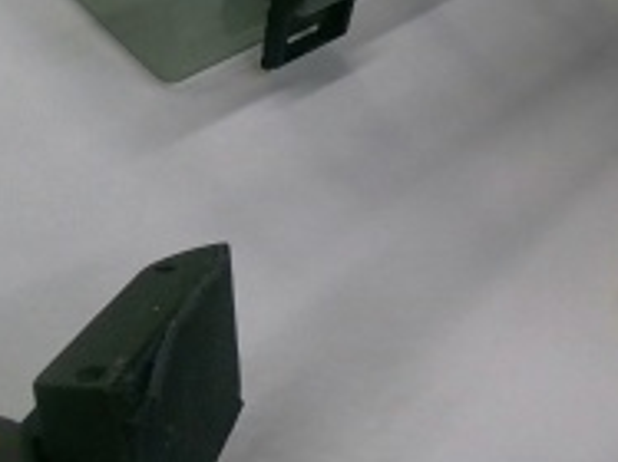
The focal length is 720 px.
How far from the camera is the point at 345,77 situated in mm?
197

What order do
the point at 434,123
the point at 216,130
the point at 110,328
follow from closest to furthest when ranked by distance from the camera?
the point at 110,328 < the point at 216,130 < the point at 434,123

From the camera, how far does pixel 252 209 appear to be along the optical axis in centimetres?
16.5

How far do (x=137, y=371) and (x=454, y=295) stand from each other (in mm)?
112

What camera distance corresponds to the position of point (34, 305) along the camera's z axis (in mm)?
141

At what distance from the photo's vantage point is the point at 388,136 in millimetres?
189

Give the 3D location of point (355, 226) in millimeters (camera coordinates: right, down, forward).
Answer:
(11, -1, 170)

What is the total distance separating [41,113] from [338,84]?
2.87 inches

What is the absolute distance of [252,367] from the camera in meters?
0.144

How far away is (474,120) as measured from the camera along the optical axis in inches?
7.94

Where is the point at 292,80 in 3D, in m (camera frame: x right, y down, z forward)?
(-0.003, -0.039, 0.191)

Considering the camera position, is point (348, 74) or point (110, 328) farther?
point (348, 74)

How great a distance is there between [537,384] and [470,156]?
6.6 cm

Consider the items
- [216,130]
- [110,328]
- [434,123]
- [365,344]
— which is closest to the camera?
[110,328]

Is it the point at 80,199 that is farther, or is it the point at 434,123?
the point at 434,123

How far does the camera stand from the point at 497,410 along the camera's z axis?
5.98 inches

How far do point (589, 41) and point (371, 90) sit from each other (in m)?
0.093

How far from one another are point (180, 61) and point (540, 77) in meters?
0.112

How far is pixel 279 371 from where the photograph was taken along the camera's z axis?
14.5cm

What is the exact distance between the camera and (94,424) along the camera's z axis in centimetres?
6.5

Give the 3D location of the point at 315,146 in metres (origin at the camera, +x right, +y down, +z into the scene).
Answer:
(0.002, -0.021, 0.181)

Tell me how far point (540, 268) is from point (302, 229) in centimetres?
6.2

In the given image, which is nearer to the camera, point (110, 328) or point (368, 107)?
point (110, 328)
